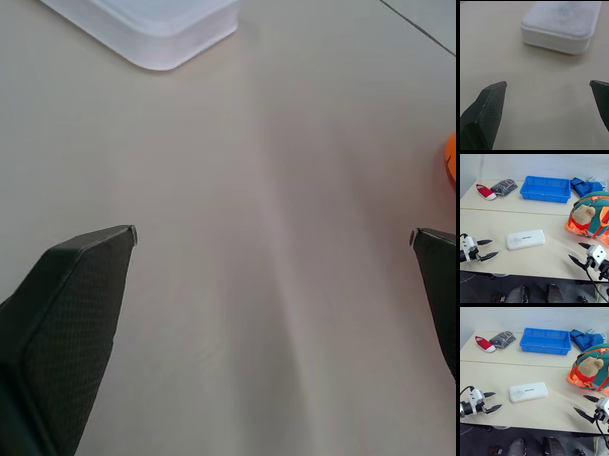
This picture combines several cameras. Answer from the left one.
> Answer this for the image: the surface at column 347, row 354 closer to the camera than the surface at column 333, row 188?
yep
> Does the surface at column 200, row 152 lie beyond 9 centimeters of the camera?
yep
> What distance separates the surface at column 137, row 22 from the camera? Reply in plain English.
The surface at column 137, row 22 sits about 17.4 centimeters away.
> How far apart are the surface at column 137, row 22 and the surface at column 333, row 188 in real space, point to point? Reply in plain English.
They're about 11.4 centimeters apart.
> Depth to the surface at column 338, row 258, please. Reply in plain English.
Approximately 16.5 centimeters.
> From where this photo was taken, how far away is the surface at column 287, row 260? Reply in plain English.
Depth: 15.9 centimeters.
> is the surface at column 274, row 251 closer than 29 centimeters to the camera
yep
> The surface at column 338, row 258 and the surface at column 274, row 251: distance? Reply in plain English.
Straight line: 2.9 centimeters.
